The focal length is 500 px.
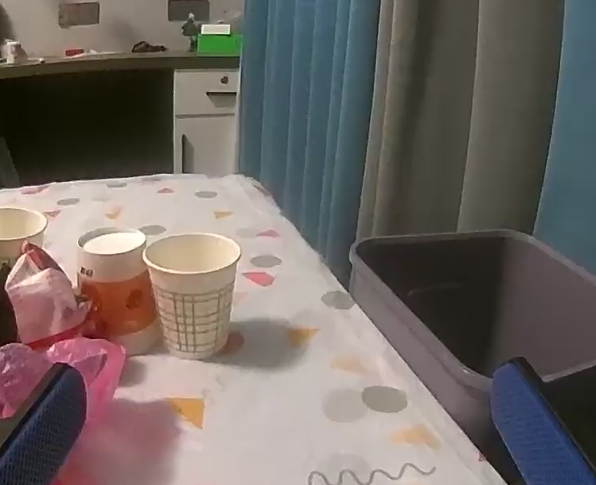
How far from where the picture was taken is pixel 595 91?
390mm

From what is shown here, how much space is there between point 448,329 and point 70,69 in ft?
4.378

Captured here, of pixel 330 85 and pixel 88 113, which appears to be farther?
pixel 88 113

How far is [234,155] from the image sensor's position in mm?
1567

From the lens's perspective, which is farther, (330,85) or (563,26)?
(330,85)

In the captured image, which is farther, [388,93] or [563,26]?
[388,93]

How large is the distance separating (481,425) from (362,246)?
21.8 cm

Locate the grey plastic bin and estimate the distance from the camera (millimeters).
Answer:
(514, 300), 516 millimeters

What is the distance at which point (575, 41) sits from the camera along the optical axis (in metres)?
0.397

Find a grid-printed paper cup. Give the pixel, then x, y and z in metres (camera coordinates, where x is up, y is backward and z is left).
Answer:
(196, 296), at (-0.037, -0.330, 0.068)

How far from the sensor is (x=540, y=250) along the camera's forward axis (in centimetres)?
47.9

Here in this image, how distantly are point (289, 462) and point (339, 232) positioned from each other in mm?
553

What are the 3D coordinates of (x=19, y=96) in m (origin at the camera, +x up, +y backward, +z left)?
(0.520, -1.532, 0.994)

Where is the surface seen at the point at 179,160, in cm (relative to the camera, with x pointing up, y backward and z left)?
(26.1, -155.4, 37.8)

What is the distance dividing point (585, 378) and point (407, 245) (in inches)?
9.07

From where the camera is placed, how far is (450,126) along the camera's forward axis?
22.91 inches

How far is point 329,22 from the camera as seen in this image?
80.0cm

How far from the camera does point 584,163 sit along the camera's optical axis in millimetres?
421

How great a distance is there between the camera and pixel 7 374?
21.5 cm
